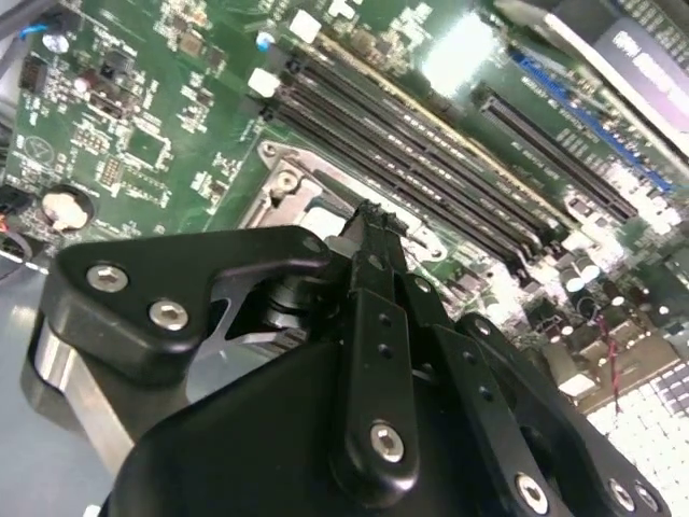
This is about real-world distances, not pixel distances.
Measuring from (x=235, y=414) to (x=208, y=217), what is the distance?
15.4 cm

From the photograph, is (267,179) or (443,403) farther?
(267,179)

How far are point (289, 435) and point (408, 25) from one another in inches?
5.68

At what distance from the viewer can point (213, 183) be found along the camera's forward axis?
19.3 cm

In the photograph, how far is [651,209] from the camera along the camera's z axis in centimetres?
19.4

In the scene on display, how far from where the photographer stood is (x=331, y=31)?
0.503 ft

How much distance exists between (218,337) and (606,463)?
3.24 inches

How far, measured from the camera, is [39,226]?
0.690 ft

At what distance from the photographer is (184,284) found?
0.078 metres

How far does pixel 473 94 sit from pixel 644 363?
0.163 meters

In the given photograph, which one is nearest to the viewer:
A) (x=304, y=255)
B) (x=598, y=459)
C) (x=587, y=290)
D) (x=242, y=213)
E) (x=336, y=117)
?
(x=598, y=459)

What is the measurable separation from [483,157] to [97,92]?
0.497 feet

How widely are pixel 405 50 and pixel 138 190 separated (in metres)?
0.132

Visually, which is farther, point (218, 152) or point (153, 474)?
point (218, 152)

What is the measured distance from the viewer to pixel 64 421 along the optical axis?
3.03 inches

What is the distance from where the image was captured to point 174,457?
0.054 m

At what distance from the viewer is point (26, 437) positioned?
0.926 ft

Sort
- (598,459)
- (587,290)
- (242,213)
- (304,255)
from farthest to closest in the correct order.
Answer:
(587,290) → (242,213) → (304,255) → (598,459)

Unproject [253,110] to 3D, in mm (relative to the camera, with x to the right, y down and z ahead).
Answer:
(-32, -53, 154)

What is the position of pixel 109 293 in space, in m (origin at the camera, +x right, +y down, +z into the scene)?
(-0.037, 0.006, 0.068)

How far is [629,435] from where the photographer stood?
0.206 meters

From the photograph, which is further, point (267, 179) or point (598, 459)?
point (267, 179)

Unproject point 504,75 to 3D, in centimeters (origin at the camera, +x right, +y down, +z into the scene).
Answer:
(6.2, -6.9, 16.2)
